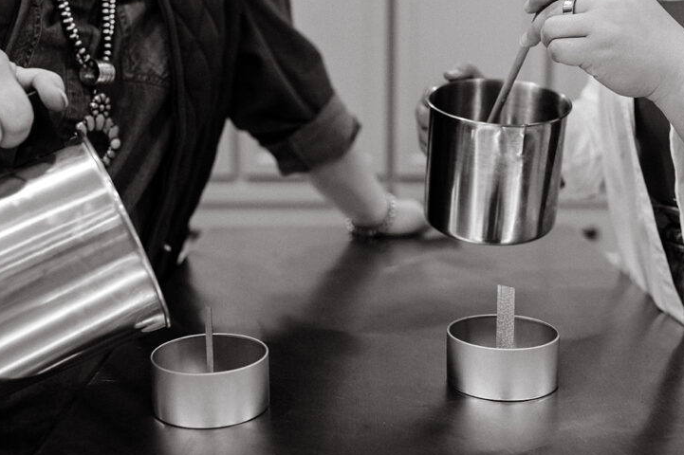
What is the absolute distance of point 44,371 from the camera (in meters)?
0.60

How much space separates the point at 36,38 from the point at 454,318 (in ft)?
1.49

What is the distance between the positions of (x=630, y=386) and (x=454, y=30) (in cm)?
154

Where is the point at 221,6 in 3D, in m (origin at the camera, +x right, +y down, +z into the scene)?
(-0.13, -0.24, 1.01)

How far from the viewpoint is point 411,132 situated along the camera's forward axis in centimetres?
221

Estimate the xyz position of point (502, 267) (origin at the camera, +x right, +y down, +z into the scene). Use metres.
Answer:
(0.17, 0.04, 1.01)

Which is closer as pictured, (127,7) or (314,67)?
(127,7)

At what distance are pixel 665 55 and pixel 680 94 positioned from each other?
0.03m

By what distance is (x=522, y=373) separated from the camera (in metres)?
0.68

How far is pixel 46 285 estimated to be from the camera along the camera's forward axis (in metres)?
0.59

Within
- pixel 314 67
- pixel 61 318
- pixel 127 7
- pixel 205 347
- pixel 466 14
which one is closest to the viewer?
pixel 61 318

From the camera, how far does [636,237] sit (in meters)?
1.02

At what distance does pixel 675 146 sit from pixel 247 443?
0.51 meters

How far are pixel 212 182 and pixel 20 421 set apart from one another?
145cm

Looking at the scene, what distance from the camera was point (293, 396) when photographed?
2.27 ft

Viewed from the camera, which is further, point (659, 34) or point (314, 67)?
point (314, 67)

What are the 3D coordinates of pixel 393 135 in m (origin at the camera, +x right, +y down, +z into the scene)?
(0.12, -0.22, 2.22)

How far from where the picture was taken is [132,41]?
3.07 feet

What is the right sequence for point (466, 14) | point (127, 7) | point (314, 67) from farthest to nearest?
point (466, 14)
point (314, 67)
point (127, 7)

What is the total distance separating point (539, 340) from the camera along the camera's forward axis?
2.44ft

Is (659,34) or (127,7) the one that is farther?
(127,7)

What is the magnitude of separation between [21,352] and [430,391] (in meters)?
0.29

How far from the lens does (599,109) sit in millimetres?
1090
